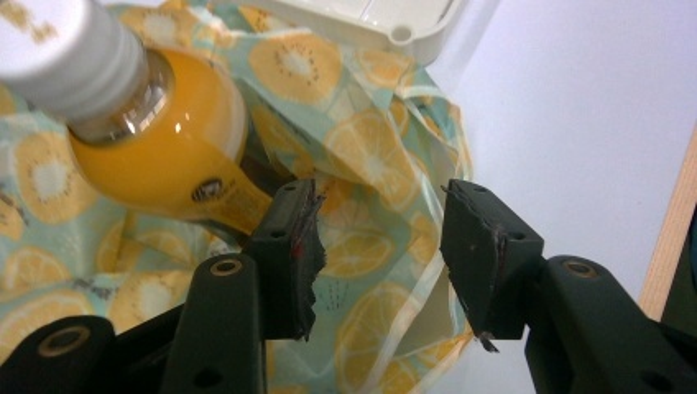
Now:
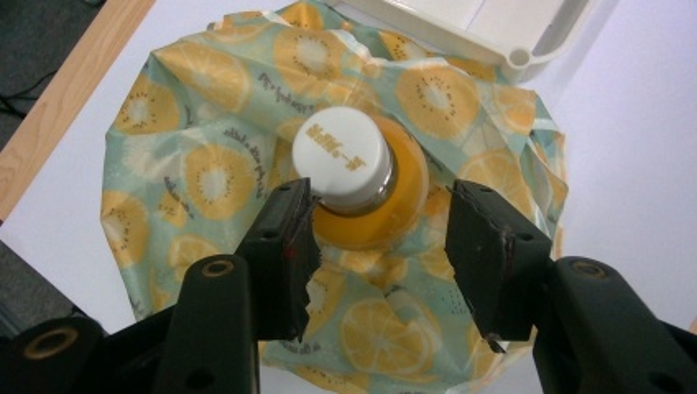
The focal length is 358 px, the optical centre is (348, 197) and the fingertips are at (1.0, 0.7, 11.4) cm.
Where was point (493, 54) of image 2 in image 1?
[375, 34]
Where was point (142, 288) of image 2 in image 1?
out of view
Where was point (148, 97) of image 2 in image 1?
out of view
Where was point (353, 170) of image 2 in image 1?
[40, 44]
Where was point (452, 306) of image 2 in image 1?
[329, 301]
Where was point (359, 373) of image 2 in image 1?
out of view
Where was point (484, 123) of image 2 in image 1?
[348, 84]
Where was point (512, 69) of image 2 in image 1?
[395, 47]
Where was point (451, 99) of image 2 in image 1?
[313, 64]
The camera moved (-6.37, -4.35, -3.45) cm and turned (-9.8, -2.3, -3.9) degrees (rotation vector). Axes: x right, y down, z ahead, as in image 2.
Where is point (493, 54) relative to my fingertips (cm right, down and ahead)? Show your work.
In image 1: (375, 34)
Lens distortion: small
With the camera's turn undone = (375, 34) rotated by (9.8, 2.3, 3.9) degrees = (407, -45)
Shift in y = -45 − 54 = -99 px
Pixels from centre = -45 − 197 = -242 px
Depth = (focal length × move down − pixels from centre × move ahead) / shift = (358 × (-4.35) − (-242) × (-3.45)) / (-99) = (-1557.3 − 834.9) / (-99) = -2392.2 / (-99) = 24.2 cm
Right of the camera = (x − centre x) × depth / focal length = (493 − 348) × 24.2 / 358 = 9.8 cm
Down from the camera = (y − centre y) × depth / focal length = (54 − 197) × 24.2 / 358 = -9.7 cm
Offset = (right, down, depth) − fingertips = (9.8, -9.7, 24.2) − (1.0, 0.7, 11.4) = (8.8, -10.4, 12.8) cm
Between the fingers? no
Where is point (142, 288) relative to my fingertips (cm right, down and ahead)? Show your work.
In image 1: out of view, so can't triangulate
Depth ≈ 21.2 cm
Right of the camera = (x − centre x) × depth / focal length = (142 − 348) × 21.2 / 358 = -12.2 cm
Down from the camera = (y − centre y) × depth / focal length = (288 − 197) × 21.2 / 358 = 5.4 cm
Offset = (right, down, depth) − fingertips = (-12.2, 5.4, 21.2) − (1.0, 0.7, 11.4) = (-13.2, 4.7, 9.8) cm
Between the fingers? no
